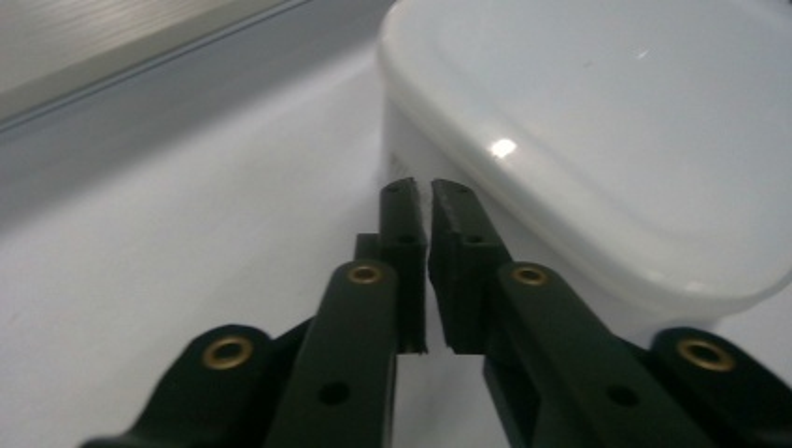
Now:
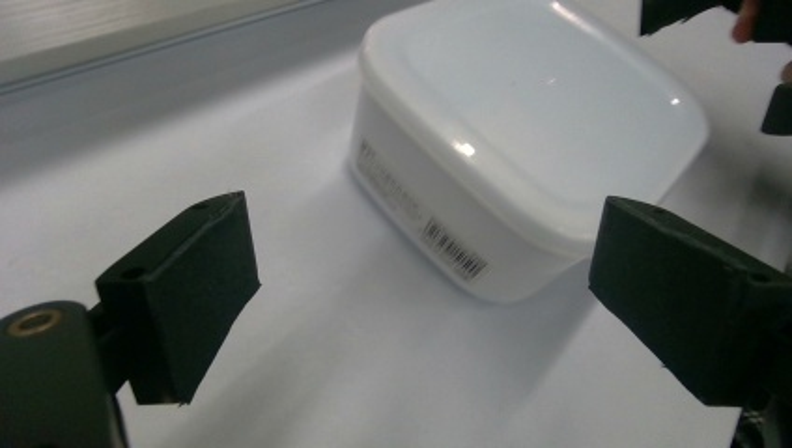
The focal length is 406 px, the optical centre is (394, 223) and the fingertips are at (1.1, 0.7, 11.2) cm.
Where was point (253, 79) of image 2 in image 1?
[268, 84]
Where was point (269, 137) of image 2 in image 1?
[289, 150]
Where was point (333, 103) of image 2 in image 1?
[358, 103]
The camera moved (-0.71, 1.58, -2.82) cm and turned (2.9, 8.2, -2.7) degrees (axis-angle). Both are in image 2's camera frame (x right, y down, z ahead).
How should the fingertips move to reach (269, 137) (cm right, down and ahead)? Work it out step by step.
In image 1: (289, 150)
Lens distortion: small
With the camera's turn undone = (289, 150) rotated by (-2.9, -8.2, 2.7) degrees = (229, 162)
Disparity in x = 229 - 269 = -40 px
Pixels from centre = 229 - 394 = -165 px
Depth = (focal length · move right - pixels from centre · move ahead) / disparity = (406 · (-0.71) - (-165) · (-2.82)) / (-40) = (-288.26 - 465.3) / (-40) = -753.56 / (-40) = 18.8 cm
Right of the camera = (x - centre x) · depth / focal length = (269 - 394) · 18.8 / 406 = -5.8 cm
Down from the camera = (y - centre y) · depth / focal length = (137 - 223) · 18.8 / 406 = -4.0 cm
Offset = (right, down, depth) - fingertips = (-5.8, -4.0, 18.8) - (1.1, 0.7, 11.2) = (-6.9, -4.7, 7.6) cm
Would closing now pinch that exact spot? no
